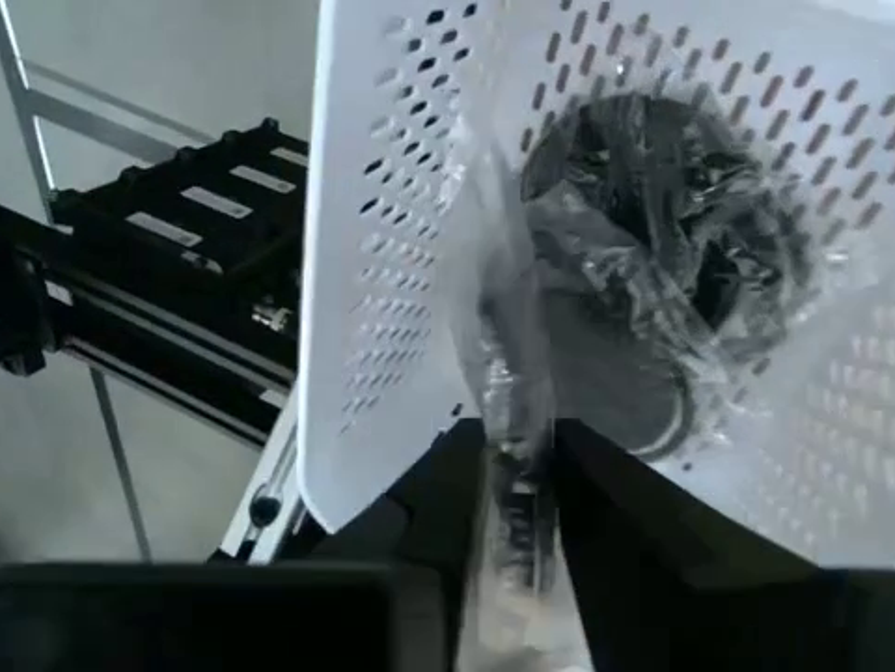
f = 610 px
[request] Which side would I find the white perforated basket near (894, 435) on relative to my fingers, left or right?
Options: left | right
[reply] right
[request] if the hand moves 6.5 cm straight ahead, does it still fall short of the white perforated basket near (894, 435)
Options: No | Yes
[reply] No
